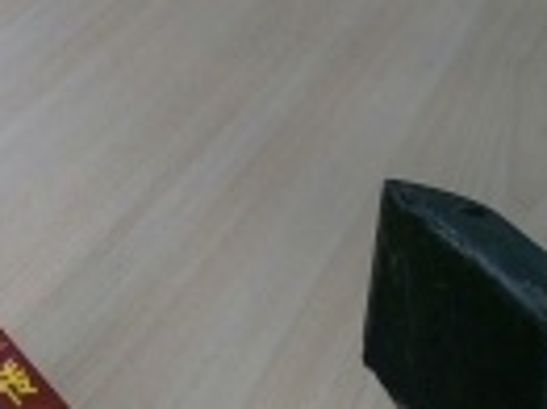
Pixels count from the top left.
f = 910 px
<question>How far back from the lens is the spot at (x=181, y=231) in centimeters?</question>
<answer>Around 22 cm</answer>
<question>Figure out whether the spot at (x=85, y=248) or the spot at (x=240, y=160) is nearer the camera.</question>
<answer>The spot at (x=85, y=248)</answer>
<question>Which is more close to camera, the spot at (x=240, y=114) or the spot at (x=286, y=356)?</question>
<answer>The spot at (x=286, y=356)</answer>
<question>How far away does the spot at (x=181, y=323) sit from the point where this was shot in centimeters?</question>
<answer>Around 20 cm</answer>
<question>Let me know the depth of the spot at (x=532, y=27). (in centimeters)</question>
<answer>Around 34 cm</answer>
